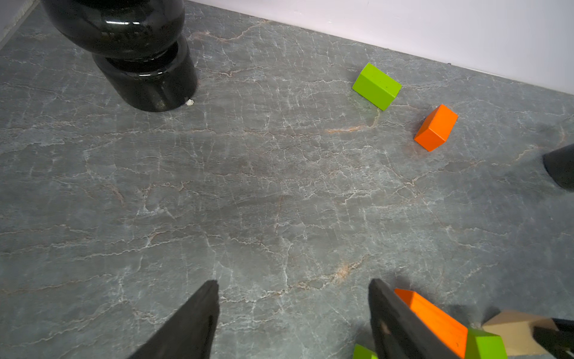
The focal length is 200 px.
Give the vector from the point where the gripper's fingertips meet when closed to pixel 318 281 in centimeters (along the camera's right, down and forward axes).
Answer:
(3.0, 5.1, 11.3)

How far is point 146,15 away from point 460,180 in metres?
0.410

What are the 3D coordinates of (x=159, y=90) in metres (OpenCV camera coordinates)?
(-0.141, -0.088, 0.219)

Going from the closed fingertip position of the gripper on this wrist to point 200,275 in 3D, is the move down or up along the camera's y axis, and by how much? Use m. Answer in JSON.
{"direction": "down", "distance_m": 0.037}

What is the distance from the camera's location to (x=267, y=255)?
20.9 centimetres

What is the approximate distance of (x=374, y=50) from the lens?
1.195ft

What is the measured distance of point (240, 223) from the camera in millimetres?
215

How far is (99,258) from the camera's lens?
0.598 ft

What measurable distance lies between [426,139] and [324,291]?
0.797ft

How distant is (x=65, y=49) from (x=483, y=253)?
57.4 cm

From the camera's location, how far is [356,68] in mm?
337

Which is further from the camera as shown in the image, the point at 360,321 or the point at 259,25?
the point at 259,25

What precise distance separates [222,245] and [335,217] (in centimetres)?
12.8

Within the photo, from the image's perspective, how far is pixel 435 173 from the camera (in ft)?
0.944

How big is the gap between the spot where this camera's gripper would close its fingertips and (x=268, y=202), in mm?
138

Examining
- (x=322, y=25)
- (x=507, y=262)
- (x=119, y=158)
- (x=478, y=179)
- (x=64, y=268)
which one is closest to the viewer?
(x=64, y=268)

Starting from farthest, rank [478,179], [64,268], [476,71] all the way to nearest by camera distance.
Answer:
1. [476,71]
2. [478,179]
3. [64,268]

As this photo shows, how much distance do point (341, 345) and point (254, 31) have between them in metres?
0.404

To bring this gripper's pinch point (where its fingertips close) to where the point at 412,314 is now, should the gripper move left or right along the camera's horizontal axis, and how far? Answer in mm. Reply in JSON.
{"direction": "right", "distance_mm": 46}

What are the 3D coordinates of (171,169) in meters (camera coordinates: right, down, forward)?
(-0.130, -0.008, 0.222)

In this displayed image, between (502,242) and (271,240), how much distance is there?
308mm

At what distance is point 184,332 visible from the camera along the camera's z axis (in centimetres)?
6.7

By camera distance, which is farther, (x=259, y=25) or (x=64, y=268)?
(x=259, y=25)

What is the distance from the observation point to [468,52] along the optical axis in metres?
0.386

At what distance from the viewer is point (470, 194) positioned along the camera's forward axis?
287 millimetres

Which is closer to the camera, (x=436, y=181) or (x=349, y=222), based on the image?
(x=349, y=222)

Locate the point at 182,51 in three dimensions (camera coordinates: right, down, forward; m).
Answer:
(-0.118, -0.129, 0.221)
